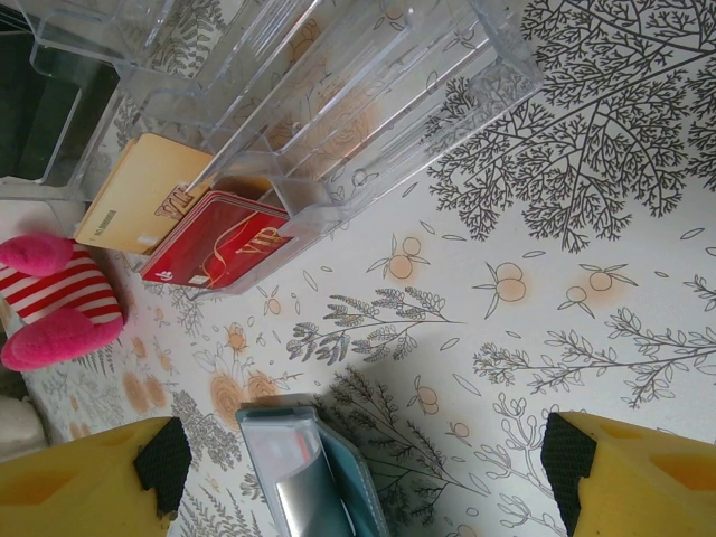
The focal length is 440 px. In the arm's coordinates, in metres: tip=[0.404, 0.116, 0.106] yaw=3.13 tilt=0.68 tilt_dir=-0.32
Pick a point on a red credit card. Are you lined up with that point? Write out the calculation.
Red credit card: pixel (227, 234)
Spot straight below the gripper: (512, 312)
Offset right in the picture: about -0.116 m
Offset up in the picture: about 0.026 m
Picture right, in the arm's axes = (cos(yaw), sin(yaw)) = (cos(3.13), sin(3.13)) = (-1.000, 0.012)
Picture up, in the arm's axes = (-sin(yaw), cos(yaw)) = (-0.012, -1.000)
Move = offset right * picture right + offset up * picture up = -0.116 * (-1.000, 0.012) + 0.026 * (-0.012, -1.000) = (0.116, -0.027) m
New position = tip + move = (0.404, 0.116) + (0.116, -0.027) = (0.520, 0.089) m
Length of the move = sqrt(0.116^2 + (-0.027)^2) = 0.119 m
Lined up (within 0.02 m)? 0.119 >= 0.02, so no
